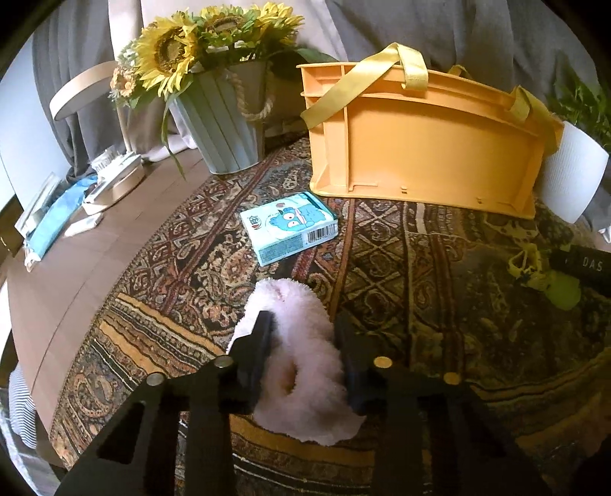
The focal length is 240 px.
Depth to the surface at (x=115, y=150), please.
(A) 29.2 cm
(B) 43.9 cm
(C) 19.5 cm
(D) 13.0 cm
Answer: B
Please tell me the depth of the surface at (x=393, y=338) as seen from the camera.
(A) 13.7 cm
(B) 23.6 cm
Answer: A
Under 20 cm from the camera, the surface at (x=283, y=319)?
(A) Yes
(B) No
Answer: A
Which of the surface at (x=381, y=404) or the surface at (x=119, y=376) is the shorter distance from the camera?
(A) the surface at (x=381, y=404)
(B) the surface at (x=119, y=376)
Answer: A
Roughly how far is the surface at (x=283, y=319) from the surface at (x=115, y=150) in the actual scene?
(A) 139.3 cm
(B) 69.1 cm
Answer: B
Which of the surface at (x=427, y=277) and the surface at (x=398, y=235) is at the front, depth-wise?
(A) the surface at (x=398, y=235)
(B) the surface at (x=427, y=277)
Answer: B
